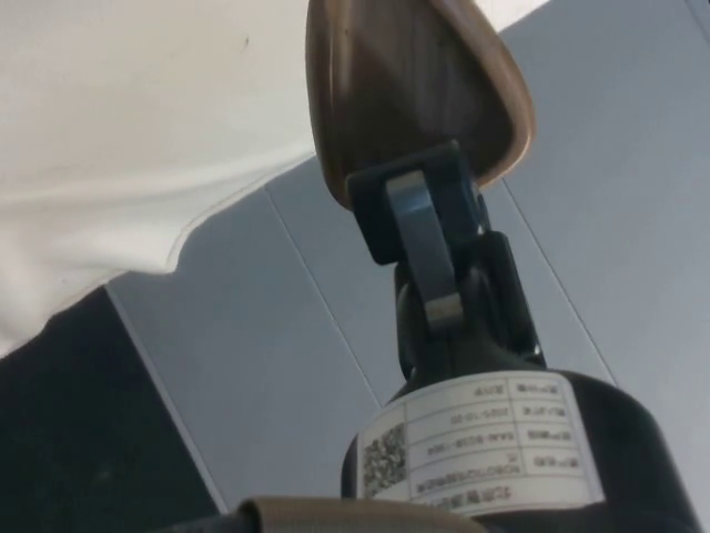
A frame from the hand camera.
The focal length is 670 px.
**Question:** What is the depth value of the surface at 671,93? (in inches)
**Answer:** 43.6 inches

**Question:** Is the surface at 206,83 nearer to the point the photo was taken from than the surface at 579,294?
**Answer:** Yes

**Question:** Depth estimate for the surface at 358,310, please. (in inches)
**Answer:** 49.9 inches

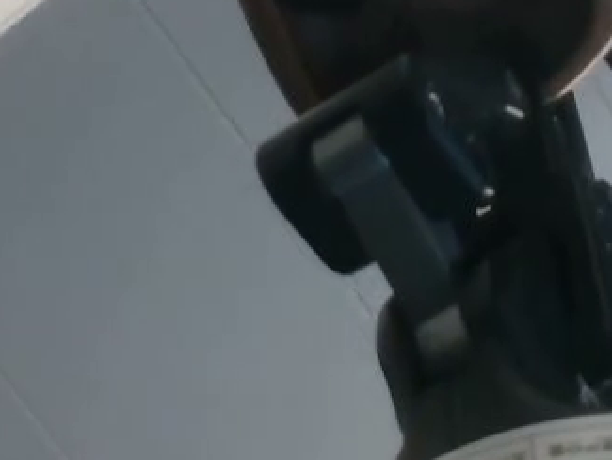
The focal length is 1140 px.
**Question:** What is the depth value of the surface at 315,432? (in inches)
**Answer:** 56.0 inches

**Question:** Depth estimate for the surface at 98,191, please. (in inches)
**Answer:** 54.8 inches

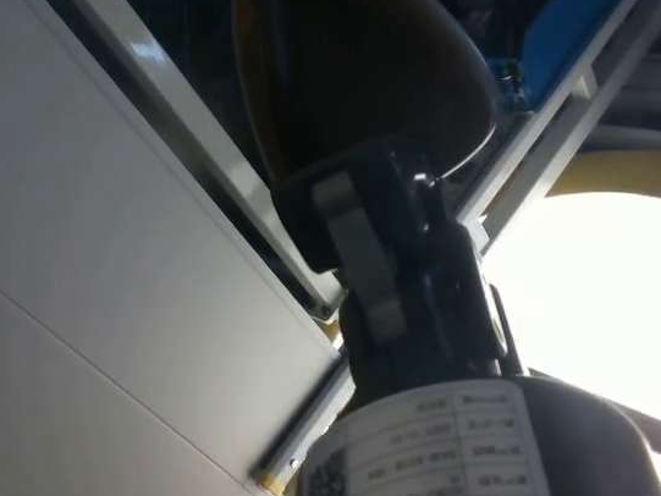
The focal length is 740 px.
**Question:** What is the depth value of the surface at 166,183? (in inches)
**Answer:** 58.8 inches

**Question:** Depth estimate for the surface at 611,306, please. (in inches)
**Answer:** 76.4 inches

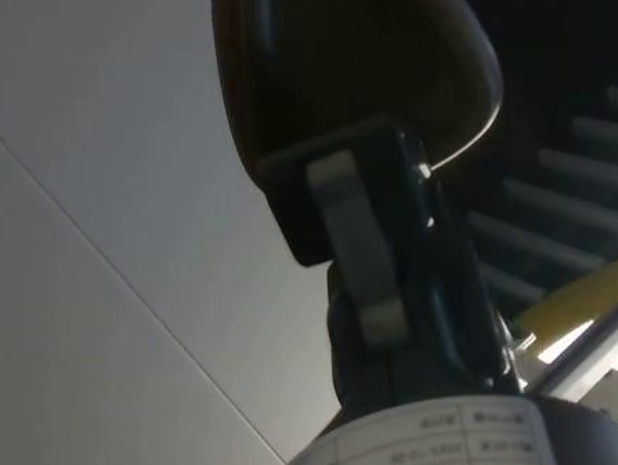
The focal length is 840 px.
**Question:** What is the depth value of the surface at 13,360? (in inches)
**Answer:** 50.8 inches

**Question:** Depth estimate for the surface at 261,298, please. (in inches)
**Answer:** 57.8 inches

